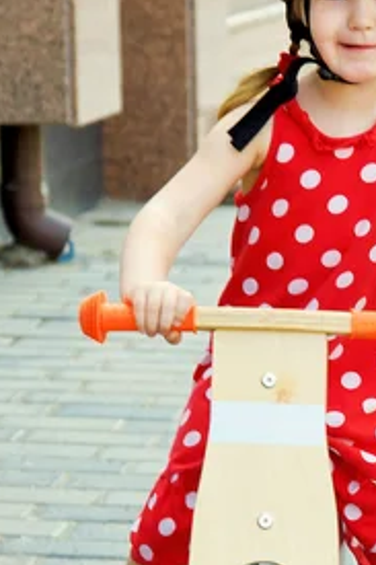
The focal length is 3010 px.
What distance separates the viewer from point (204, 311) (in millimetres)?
4442

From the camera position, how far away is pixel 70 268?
11458mm

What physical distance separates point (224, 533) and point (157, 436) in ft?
12.0

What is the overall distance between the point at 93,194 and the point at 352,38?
8.39 meters

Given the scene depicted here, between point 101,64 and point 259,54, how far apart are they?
4641mm

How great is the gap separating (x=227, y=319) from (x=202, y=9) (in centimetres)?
854

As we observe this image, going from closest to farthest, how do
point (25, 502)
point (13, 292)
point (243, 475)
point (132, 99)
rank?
point (243, 475) → point (25, 502) → point (13, 292) → point (132, 99)

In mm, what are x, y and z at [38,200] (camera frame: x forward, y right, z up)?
(11441, -567, 310)

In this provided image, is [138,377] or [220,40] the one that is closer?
[138,377]

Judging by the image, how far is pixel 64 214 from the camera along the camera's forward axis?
12.6 metres

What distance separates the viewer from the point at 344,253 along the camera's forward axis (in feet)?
16.2

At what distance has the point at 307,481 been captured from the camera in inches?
180

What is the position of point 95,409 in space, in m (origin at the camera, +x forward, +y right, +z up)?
(8.67, -0.27, -0.37)

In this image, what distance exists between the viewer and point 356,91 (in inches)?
195

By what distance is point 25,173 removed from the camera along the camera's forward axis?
449 inches

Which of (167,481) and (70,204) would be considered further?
(70,204)

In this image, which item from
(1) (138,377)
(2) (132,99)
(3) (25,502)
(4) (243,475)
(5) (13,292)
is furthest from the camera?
(2) (132,99)

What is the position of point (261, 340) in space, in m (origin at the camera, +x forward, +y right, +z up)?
(4.52, 0.11, -0.09)

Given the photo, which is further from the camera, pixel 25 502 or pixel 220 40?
pixel 220 40

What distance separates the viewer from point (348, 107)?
4957mm

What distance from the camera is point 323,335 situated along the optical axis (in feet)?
14.7

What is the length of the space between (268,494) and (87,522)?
2.67 m

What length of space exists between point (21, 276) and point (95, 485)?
370cm
